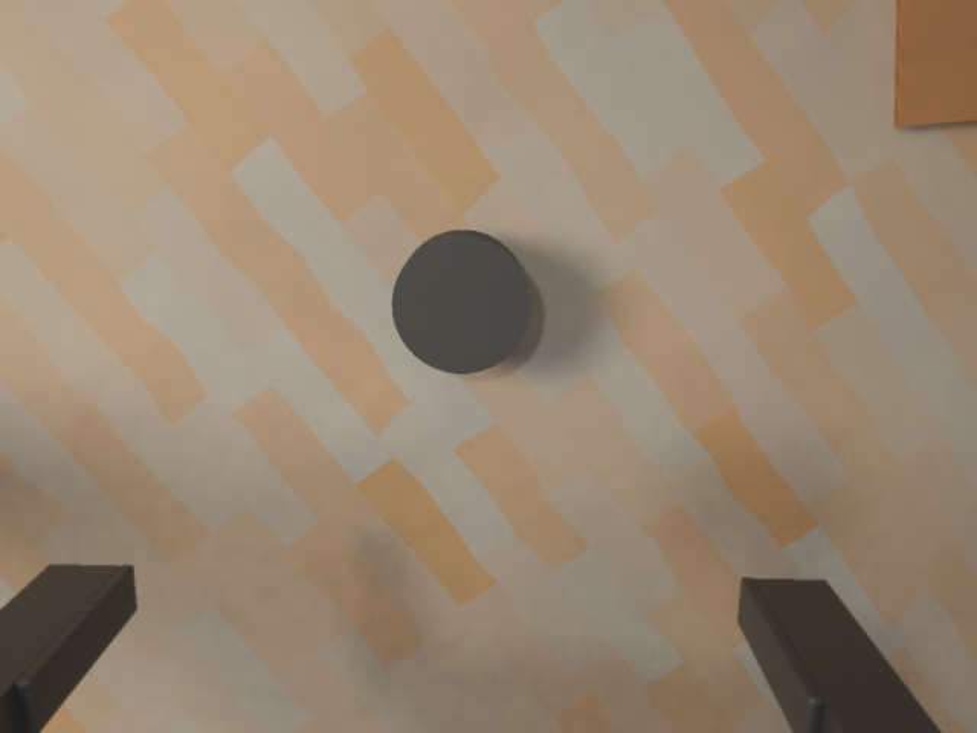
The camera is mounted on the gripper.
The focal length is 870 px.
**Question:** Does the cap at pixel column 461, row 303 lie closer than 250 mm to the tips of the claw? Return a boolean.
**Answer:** true

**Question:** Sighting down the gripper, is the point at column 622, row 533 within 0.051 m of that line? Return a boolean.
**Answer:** false

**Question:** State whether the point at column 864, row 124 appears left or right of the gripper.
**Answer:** right

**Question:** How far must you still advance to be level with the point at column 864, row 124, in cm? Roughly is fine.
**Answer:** 17 cm

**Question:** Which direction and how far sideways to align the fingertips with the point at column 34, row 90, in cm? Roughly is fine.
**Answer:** 15 cm to the left

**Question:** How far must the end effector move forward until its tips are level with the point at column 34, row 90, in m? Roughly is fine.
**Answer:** 0.16 m

